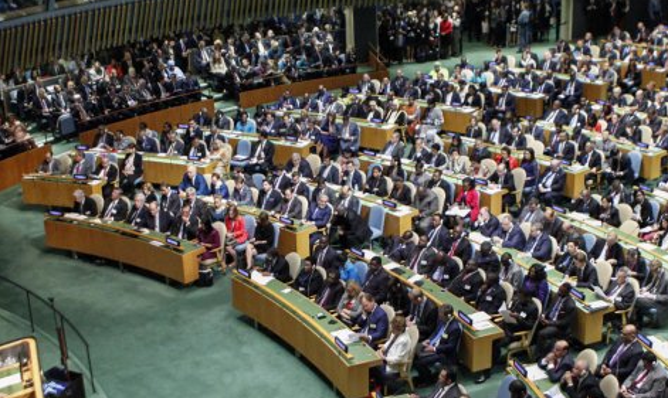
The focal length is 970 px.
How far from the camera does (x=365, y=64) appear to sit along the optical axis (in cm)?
2745

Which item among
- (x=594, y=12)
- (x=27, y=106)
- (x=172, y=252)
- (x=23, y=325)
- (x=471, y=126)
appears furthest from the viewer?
(x=594, y=12)

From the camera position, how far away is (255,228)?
15108 mm

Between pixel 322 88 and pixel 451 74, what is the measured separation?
3517mm

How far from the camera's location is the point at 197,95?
2401cm

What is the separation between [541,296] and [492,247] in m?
1.53

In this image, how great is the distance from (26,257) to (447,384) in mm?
9059

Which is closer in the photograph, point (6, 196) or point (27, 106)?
point (6, 196)

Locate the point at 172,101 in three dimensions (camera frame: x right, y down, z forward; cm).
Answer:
(-384, -233, 2342)

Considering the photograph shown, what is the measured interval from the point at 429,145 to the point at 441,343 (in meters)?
7.27

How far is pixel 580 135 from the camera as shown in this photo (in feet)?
59.1

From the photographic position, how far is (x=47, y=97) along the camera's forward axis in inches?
911

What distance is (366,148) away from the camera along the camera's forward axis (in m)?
20.8

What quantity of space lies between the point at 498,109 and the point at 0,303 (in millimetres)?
11450

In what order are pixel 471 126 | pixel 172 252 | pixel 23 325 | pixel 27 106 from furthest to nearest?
pixel 27 106 → pixel 471 126 → pixel 172 252 → pixel 23 325

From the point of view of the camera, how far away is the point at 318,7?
2473 centimetres

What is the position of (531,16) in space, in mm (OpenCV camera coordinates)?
(6056, -5611, 29587)

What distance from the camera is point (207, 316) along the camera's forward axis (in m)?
13.8

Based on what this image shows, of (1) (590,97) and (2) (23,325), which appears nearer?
(2) (23,325)

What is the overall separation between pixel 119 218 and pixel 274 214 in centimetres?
255

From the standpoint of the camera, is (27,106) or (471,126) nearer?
(471,126)

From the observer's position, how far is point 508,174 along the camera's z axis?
16639 millimetres

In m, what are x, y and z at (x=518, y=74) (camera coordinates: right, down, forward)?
(4.45, -3.00, 23.23)
